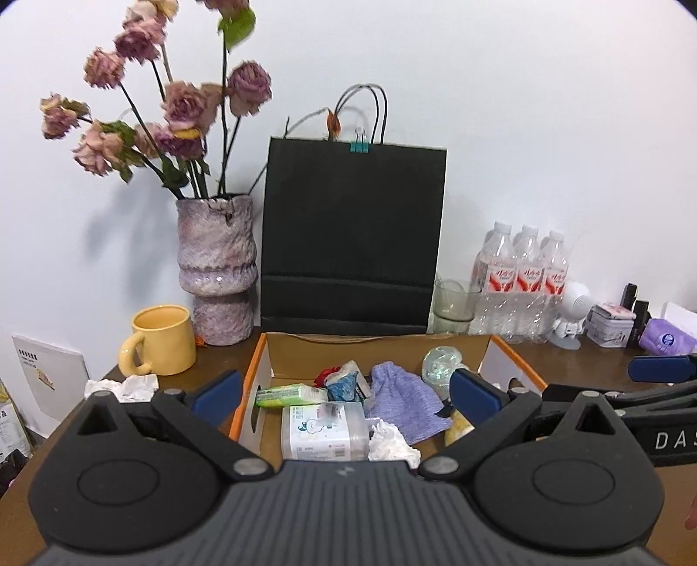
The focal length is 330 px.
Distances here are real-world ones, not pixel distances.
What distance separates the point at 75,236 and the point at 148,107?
347 mm

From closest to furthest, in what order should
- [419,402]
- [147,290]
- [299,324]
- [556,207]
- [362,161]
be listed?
1. [419,402]
2. [362,161]
3. [299,324]
4. [556,207]
5. [147,290]

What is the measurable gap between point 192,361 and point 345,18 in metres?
0.636

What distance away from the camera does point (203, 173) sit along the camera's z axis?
15.85 inches

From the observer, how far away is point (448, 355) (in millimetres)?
406

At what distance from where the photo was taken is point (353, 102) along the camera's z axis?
0.488m

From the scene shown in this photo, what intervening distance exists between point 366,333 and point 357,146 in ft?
0.901

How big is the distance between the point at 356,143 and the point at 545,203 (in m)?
0.395

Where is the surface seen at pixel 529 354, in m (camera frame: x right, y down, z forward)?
(0.345, 0.119, 0.537)

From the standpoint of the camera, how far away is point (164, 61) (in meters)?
0.315

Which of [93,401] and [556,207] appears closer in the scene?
[93,401]

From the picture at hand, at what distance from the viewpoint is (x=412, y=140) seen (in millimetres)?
510

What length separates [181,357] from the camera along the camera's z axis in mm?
421

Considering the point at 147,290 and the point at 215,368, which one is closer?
the point at 215,368

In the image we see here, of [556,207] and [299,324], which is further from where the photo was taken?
[556,207]

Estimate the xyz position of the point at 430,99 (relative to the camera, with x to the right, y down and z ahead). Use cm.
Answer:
(14.6, -33.5, 48.2)

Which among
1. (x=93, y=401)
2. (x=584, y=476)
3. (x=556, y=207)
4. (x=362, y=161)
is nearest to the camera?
(x=584, y=476)

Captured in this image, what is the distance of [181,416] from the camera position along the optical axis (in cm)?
7.5

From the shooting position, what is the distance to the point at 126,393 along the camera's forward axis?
13.08 inches

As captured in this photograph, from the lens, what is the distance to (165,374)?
0.409 meters

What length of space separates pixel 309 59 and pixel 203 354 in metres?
0.531

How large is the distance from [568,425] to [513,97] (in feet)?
2.045

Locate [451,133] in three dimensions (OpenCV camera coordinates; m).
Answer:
(0.185, -0.278, 0.502)
